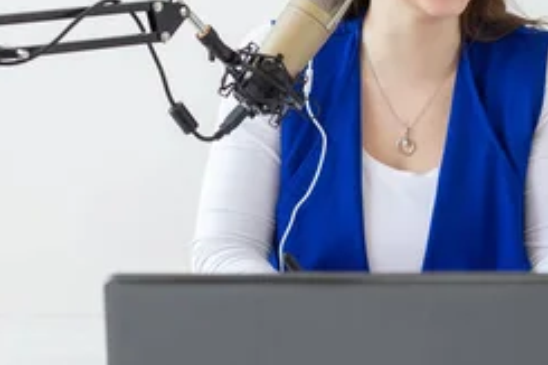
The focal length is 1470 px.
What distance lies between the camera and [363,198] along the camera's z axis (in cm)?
202

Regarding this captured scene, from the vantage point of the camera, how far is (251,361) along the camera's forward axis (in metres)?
1.17

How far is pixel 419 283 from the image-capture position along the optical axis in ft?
3.79

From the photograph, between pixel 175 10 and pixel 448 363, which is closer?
pixel 448 363

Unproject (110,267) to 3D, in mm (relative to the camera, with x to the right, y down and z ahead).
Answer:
(-398, 206, 3609)

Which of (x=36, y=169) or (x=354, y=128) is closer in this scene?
(x=354, y=128)

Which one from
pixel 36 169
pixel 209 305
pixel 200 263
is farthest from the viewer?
pixel 36 169

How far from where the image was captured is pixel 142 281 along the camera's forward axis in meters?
1.15

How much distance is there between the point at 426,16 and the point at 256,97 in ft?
2.19

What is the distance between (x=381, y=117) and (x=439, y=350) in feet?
3.02

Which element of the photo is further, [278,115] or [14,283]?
[14,283]

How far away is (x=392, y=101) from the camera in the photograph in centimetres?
207

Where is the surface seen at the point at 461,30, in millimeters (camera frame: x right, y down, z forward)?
(274, -222, 2129)

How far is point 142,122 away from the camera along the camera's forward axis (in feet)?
11.5

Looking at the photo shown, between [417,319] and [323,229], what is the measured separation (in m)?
0.83

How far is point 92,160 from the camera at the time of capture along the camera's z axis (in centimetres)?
352

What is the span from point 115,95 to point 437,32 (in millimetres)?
1549

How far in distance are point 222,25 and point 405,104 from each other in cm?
145

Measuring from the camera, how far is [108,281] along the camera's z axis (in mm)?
1141

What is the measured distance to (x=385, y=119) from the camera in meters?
2.07

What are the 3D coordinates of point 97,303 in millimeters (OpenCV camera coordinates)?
(-420, 286, 3528)

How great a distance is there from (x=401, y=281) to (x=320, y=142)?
2.86 ft

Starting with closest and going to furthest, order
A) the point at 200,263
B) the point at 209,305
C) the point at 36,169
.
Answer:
the point at 209,305
the point at 200,263
the point at 36,169
